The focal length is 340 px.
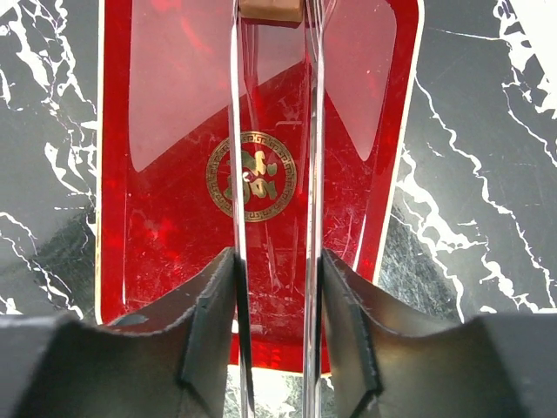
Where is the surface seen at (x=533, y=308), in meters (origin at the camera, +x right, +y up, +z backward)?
(0.170, -0.065, -0.227)

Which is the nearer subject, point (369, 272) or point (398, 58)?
point (398, 58)

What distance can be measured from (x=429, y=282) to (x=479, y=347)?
20.8cm

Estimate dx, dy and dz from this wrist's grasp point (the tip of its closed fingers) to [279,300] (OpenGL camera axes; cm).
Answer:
(0.0, -3.8, -7.5)

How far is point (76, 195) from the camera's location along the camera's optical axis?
0.702ft

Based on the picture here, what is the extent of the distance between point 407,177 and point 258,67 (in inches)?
4.37

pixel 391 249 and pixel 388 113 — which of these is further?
pixel 391 249

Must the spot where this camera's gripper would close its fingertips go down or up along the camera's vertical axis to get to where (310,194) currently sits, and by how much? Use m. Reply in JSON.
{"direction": "up", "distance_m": 0.030}

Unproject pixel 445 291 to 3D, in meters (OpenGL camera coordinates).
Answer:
(0.108, -0.052, -0.225)

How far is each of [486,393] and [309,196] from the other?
17.8cm

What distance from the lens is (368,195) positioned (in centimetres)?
20.9

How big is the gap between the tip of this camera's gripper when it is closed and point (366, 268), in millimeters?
85

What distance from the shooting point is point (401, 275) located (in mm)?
223

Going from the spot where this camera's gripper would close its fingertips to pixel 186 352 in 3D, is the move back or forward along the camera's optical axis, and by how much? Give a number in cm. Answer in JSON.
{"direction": "back", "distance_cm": 8.3}

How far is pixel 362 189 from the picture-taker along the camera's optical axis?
0.209 m

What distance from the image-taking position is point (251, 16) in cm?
18.6

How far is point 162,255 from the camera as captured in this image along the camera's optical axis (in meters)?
0.220

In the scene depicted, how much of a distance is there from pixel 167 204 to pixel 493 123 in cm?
20.6

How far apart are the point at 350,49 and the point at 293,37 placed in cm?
3.3

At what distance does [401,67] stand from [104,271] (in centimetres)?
21.2

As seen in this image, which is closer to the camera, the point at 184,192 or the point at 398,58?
the point at 398,58

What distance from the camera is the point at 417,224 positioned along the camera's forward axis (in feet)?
0.710

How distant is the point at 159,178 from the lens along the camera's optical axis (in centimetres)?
21.0

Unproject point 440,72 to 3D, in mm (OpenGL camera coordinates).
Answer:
(93, 82, -198)

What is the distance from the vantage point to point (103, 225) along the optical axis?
0.663 ft
